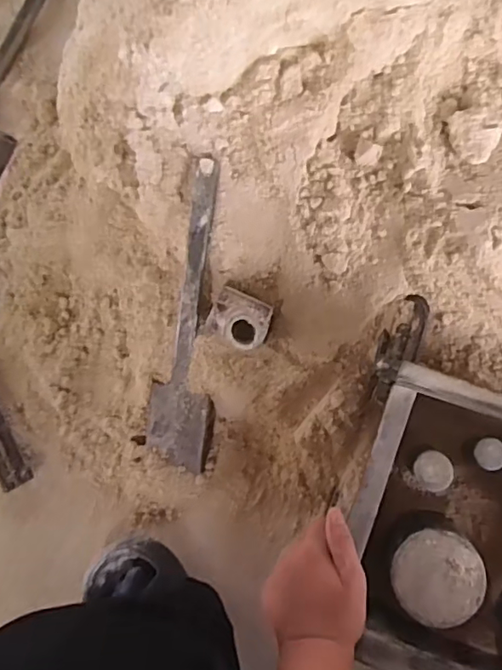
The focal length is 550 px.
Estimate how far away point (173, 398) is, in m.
0.542
